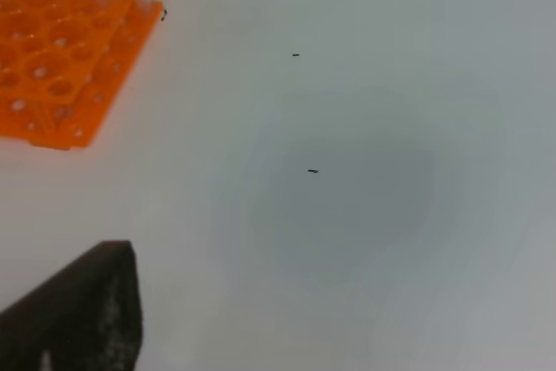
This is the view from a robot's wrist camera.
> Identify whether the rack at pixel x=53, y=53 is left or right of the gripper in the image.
left
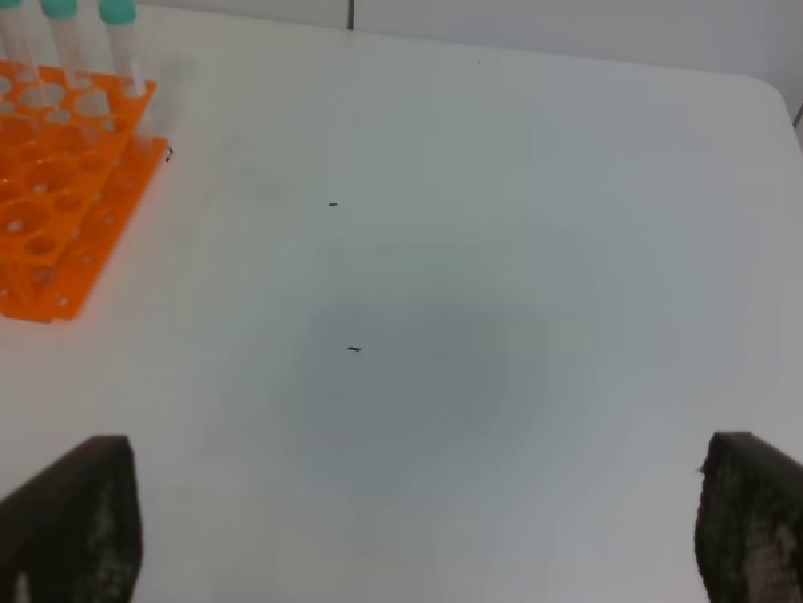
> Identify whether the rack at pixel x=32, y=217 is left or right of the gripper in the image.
left
